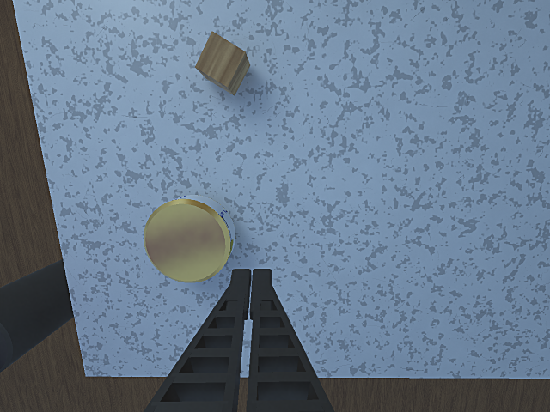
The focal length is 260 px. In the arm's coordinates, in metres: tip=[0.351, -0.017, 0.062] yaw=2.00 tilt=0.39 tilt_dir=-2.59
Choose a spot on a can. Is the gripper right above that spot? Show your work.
Can: pixel (189, 238)
Going straight down, the gripper lands at: (266, 219)
Error right in the picture ≈ -0.071 m
Error up in the picture ≈ -0.010 m
Picture right, in the arm's axes = (cos(yaw), sin(yaw)) = (cos(2.00), sin(2.00)) = (-0.416, 0.909)
Picture up, in the arm's axes = (-sin(yaw), cos(yaw)) = (-0.909, -0.416)
Move = error right * picture right + error up * picture up = -0.071 * (-0.416, 0.909) + (-0.010) * (-0.909, -0.416) = (0.039, -0.060) m
Target = tip + move = (0.351, -0.017) + (0.039, -0.060) = (0.390, -0.077) m
Distance to move = sqrt(0.039^2 + (-0.060)^2) = 0.072 m
Lined up (within 0.02 m)? 0.072 >= 0.02, so no
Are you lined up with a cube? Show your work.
Cube: pixel (223, 63)
Going straight down, the gripper lands at: (266, 219)
Error right in the picture ≈ -0.034 m
Error up in the picture ≈ 0.142 m
Picture right, in the arm's axes = (cos(yaw), sin(yaw)) = (cos(2.00), sin(2.00)) = (-0.416, 0.909)
Picture up, in the arm's axes = (-sin(yaw), cos(yaw)) = (-0.909, -0.416)
Move = error right * picture right + error up * picture up = -0.034 * (-0.416, 0.909) + 0.142 * (-0.909, -0.416) = (-0.115, -0.090) m
Target = tip + move = (0.351, -0.017) + (-0.115, -0.090) = (0.236, -0.107) m
Distance to move = sqrt((-0.115)^2 + (-0.090)^2) = 0.146 m
Lined up (within 0.02 m)? 0.146 >= 0.02, so no
